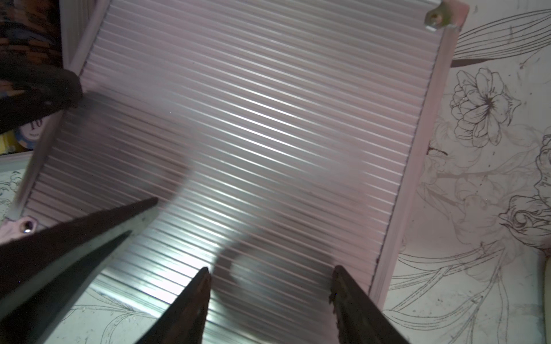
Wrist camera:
Which one is less deep in the scene, pixel [437, 30] or pixel [428, 263]?
pixel [437, 30]

Report the depth value at pixel [200, 34].
roughly 4.7 in

I want to know how far pixel [190, 37] is from the camera.
roughly 4.7 in

